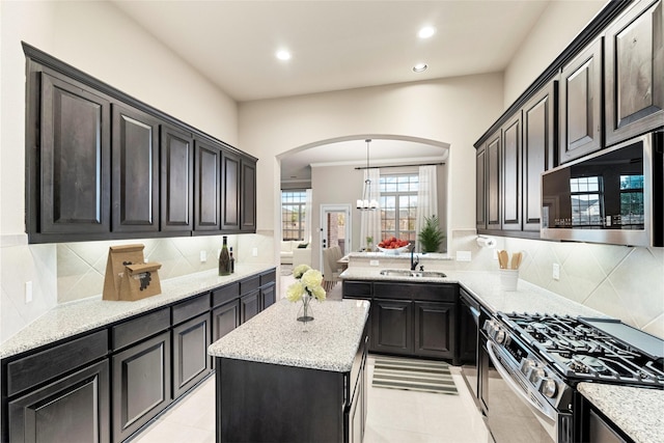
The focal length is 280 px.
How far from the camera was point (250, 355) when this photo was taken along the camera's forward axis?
4.15ft

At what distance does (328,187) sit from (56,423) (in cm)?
718

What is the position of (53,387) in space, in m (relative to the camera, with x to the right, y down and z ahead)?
(-1.45, 0.86, 1.45)

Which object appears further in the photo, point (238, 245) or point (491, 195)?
point (238, 245)

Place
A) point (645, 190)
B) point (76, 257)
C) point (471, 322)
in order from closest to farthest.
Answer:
point (645, 190) → point (76, 257) → point (471, 322)

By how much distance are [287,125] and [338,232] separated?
15.0ft

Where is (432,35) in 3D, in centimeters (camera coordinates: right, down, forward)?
(98, -183, 274)

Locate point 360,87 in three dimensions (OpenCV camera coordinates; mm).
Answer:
(387, -1814, 3781)

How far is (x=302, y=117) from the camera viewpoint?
4004mm

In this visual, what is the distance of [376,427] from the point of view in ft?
6.86

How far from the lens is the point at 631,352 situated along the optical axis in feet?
4.07

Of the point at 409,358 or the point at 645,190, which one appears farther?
the point at 409,358

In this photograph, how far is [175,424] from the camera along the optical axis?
82.4 inches

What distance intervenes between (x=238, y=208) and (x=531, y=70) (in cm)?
355

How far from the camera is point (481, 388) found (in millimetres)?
2104

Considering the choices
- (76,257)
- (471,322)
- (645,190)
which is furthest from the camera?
(471,322)

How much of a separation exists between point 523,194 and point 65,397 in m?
3.25

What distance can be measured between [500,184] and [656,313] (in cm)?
148

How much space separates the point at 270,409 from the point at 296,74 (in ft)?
11.3

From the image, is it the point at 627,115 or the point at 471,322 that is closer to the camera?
the point at 627,115

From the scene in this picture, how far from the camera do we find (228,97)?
4.04m

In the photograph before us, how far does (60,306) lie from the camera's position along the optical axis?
194cm

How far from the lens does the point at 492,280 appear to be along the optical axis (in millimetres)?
2957
